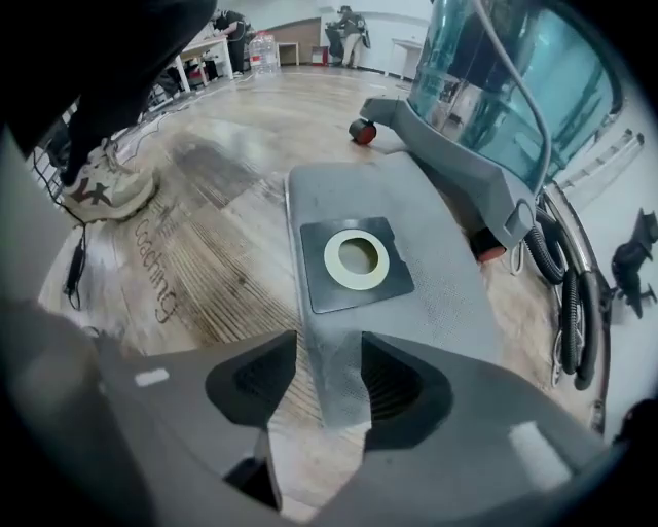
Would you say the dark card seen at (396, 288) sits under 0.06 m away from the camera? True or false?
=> False
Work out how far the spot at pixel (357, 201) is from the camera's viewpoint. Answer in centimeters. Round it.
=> 18
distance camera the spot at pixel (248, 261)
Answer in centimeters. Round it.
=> 16
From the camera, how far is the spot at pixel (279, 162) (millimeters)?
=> 232
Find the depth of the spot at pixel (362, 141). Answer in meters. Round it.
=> 0.27
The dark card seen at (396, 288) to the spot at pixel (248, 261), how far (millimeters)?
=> 155
